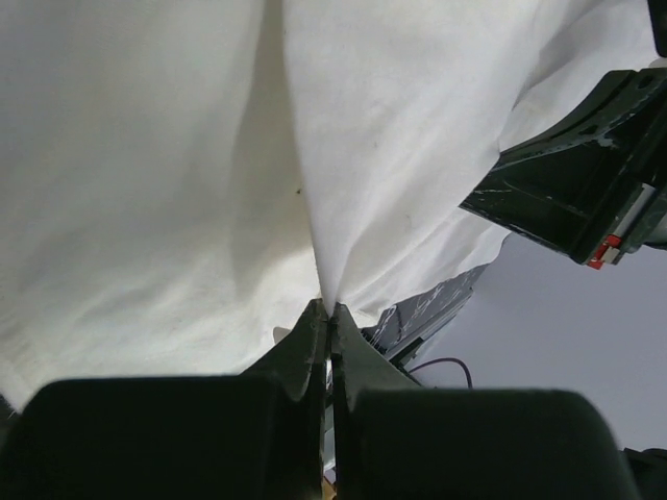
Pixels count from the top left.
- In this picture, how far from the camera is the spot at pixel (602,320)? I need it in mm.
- 702 millimetres
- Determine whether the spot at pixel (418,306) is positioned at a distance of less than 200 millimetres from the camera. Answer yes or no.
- No
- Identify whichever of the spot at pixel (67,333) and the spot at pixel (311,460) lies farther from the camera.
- The spot at pixel (67,333)
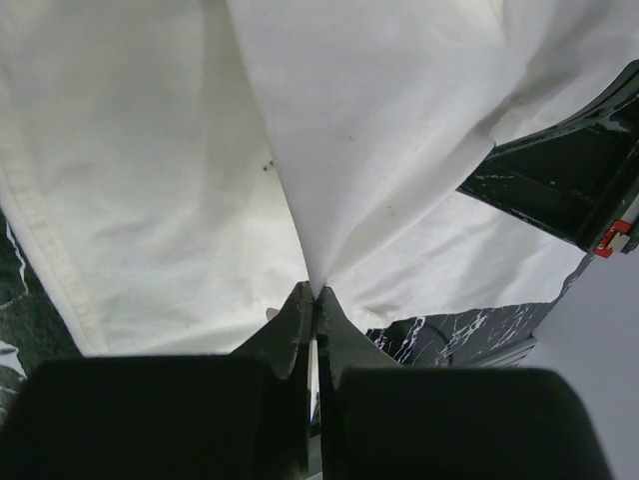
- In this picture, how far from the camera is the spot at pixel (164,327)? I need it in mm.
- 225 millimetres
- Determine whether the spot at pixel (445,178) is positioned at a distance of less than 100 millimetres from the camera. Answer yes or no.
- No
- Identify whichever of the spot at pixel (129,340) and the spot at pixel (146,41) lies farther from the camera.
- The spot at pixel (129,340)
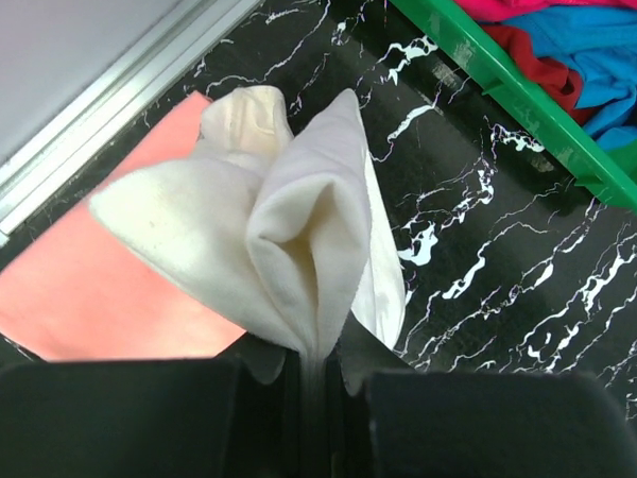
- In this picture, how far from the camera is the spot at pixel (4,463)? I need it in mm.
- 30 millimetres
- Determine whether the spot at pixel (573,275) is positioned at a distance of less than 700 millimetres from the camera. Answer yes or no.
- Yes
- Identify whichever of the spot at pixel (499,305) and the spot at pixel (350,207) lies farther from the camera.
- The spot at pixel (499,305)
